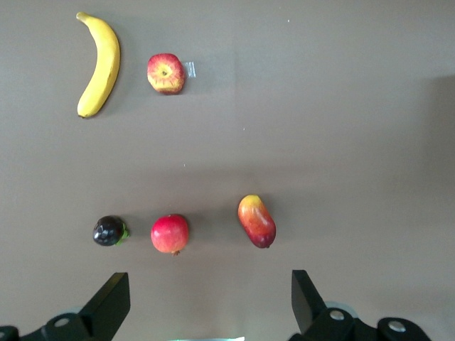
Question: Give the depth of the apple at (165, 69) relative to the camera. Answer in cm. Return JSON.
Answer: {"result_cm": 48.6}

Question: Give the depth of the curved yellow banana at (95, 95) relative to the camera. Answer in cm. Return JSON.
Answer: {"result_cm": 51.7}

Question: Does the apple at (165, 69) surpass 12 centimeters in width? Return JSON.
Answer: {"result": false}

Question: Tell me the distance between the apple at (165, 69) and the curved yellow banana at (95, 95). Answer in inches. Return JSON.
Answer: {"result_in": 5.8}

